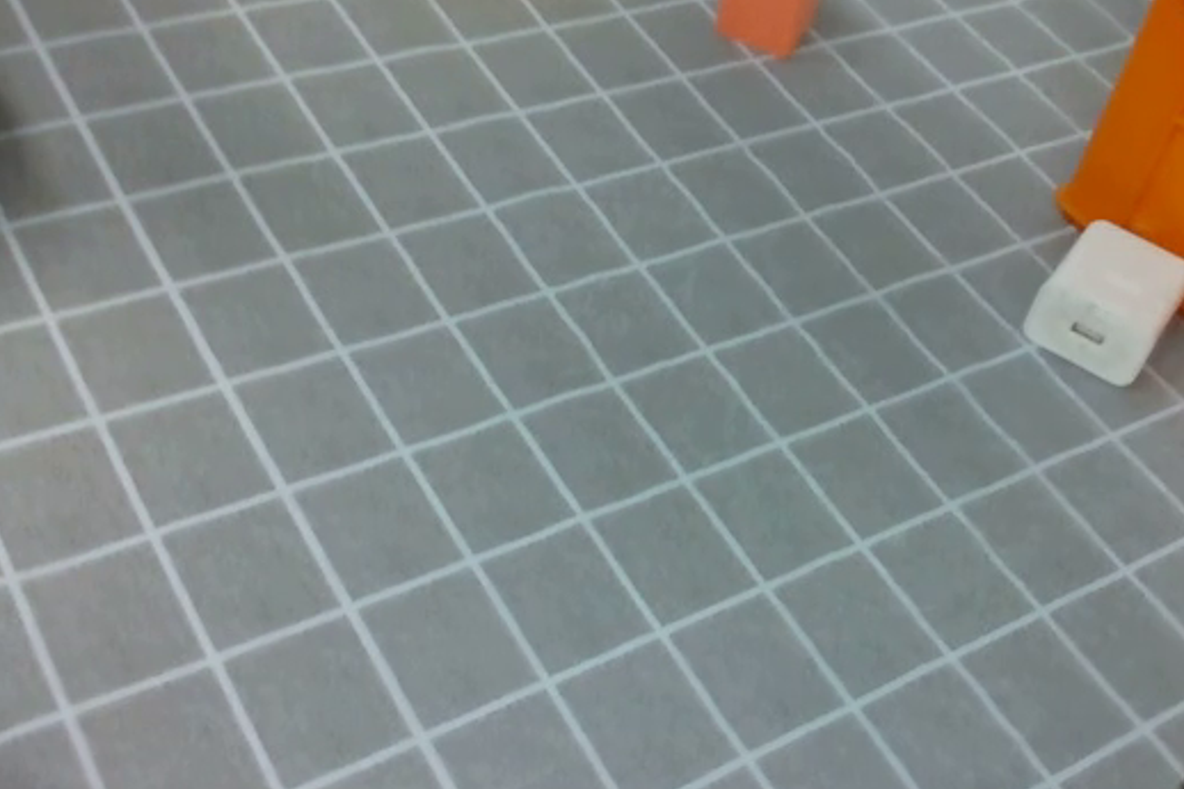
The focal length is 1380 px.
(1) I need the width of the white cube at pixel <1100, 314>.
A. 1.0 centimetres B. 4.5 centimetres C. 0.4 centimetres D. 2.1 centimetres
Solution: B. 4.5 centimetres
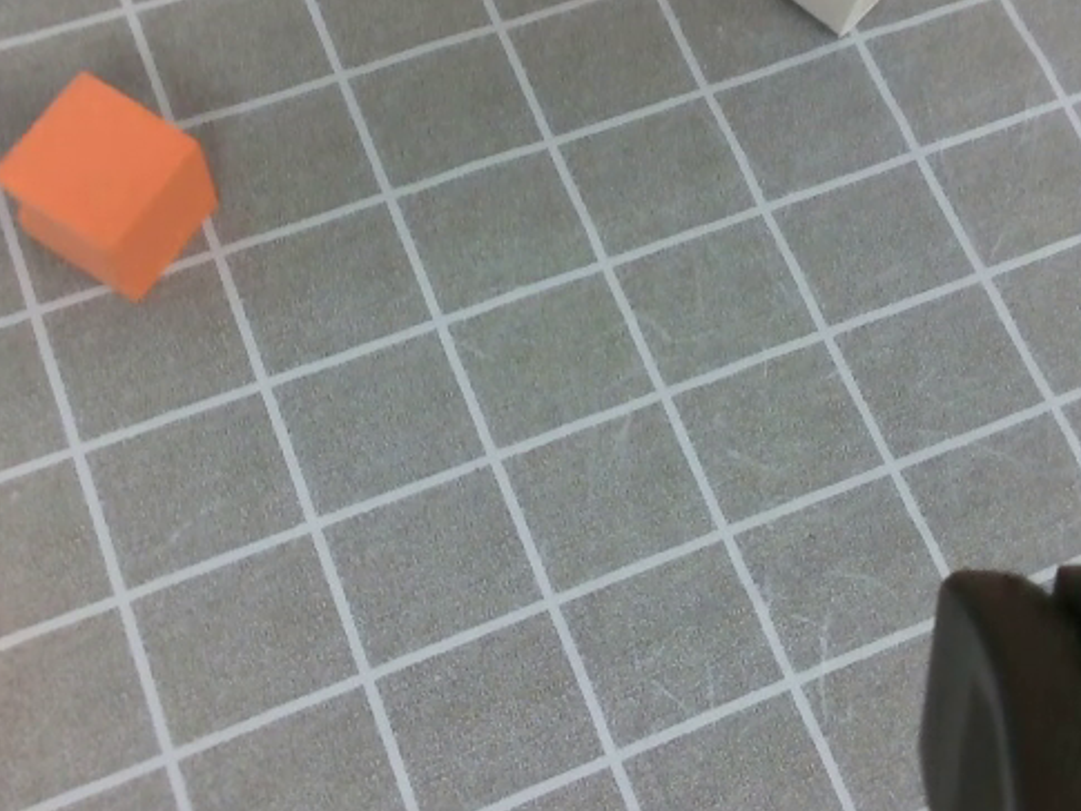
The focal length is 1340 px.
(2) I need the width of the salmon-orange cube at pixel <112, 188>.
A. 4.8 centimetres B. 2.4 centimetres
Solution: A. 4.8 centimetres
